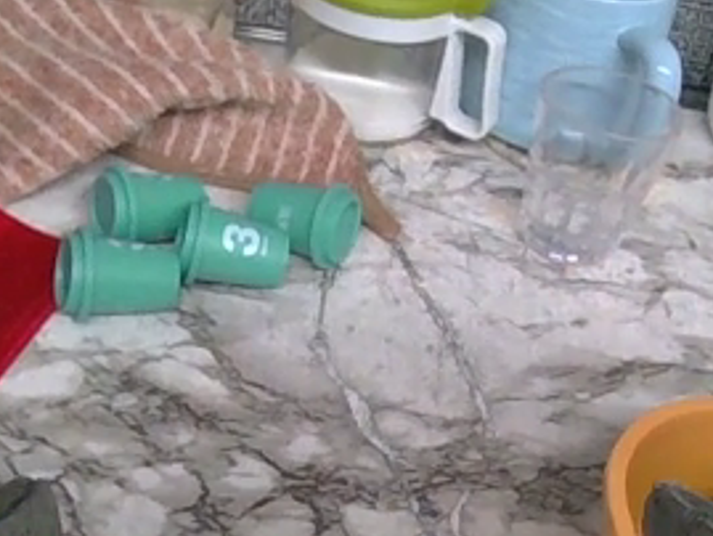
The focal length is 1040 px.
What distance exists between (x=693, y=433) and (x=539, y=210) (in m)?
0.170

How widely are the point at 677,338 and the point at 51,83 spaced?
0.290 meters

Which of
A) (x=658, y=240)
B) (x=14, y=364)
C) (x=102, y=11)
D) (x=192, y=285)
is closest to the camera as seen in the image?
(x=14, y=364)

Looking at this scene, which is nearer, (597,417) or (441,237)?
(597,417)

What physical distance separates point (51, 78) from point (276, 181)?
0.104m

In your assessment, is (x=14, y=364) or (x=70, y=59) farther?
(x=70, y=59)

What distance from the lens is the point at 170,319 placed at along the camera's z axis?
414 mm

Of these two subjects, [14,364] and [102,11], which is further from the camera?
[102,11]

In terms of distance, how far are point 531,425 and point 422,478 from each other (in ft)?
0.178

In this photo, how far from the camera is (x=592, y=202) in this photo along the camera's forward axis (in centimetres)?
46.5

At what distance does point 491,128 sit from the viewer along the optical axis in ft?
1.716

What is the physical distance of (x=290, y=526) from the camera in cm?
34.5

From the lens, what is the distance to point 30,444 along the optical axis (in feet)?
1.169

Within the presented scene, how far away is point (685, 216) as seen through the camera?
1.725 feet

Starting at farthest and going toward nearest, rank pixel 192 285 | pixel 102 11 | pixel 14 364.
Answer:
pixel 102 11 → pixel 192 285 → pixel 14 364

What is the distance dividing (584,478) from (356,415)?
0.088 meters

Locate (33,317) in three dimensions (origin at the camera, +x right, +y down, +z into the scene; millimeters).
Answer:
(-125, 19, 402)

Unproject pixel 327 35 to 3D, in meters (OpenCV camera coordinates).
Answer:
(-0.014, -0.108, 0.503)

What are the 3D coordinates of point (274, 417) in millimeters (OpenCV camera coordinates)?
(-31, 56, 383)

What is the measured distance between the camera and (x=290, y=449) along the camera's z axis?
371 mm

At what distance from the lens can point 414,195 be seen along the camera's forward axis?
19.90 inches

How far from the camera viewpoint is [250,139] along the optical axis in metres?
0.493

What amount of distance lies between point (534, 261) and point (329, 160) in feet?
0.345
